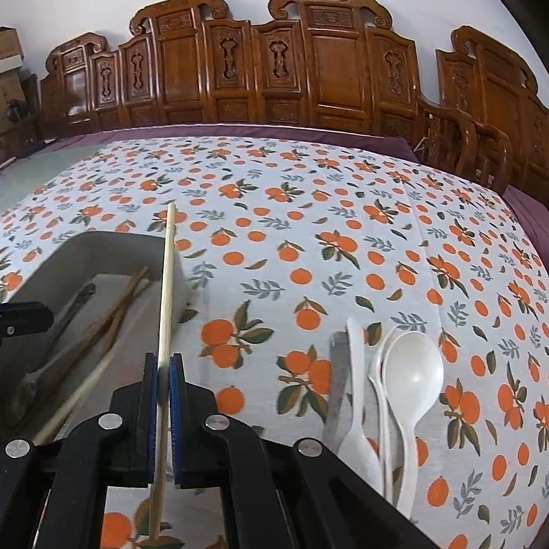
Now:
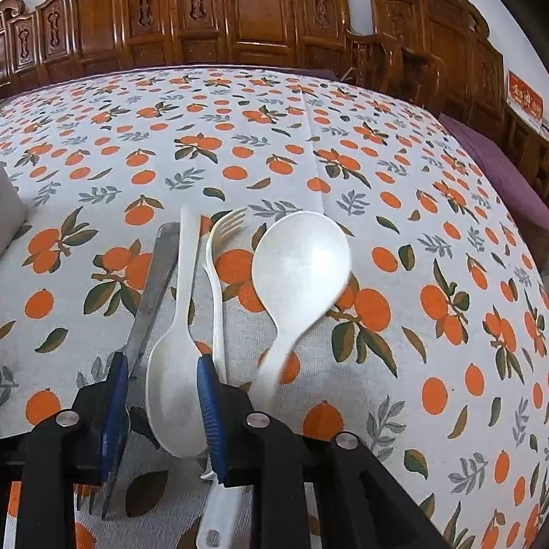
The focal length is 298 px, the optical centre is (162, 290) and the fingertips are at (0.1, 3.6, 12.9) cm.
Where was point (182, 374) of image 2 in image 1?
[371, 467]
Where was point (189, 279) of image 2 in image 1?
[361, 388]
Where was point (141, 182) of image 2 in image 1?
[300, 281]
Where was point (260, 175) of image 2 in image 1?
[394, 286]
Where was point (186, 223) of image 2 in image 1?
[353, 335]
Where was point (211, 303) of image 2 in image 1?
[376, 408]
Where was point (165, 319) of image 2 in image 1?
[345, 421]
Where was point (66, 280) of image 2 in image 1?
[253, 378]
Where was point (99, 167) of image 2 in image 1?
[252, 254]
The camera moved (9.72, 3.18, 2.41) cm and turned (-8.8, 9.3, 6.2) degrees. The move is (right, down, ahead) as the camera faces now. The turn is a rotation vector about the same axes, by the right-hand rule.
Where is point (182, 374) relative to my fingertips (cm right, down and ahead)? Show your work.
In image 1: (371, 467)
Lens distortion: too large to triangulate
Depth by eye ≈ 13.5 cm
Right of the camera = (x - centre x) * depth / focal length = (182 - 162) * 13.5 / 298 = 0.9 cm
Down from the camera = (y - centre y) * depth / focal length = (374 - 290) * 13.5 / 298 = 3.8 cm
Offset = (right, down, depth) - fingertips = (0.9, 3.8, 13.5) - (0.1, 3.6, 12.9) = (0.8, 0.2, 0.6) cm
Would the fingertips close on that exact spot? yes
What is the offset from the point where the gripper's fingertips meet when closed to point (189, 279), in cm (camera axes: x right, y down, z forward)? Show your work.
In image 1: (361, 388)
Lens distortion: too large to triangulate
Depth by eye ≈ 16.7 cm
Right of the camera = (x - centre x) * depth / focal length = (189 - 162) * 16.7 / 298 = 1.5 cm
Down from the camera = (y - centre y) * depth / focal length = (279 - 290) * 16.7 / 298 = -0.6 cm
Offset = (right, down, depth) - fingertips = (1.5, -0.6, 16.7) - (0.1, 3.6, 12.9) = (1.4, -4.2, 3.8) cm
Would the fingertips close on that exact spot? no
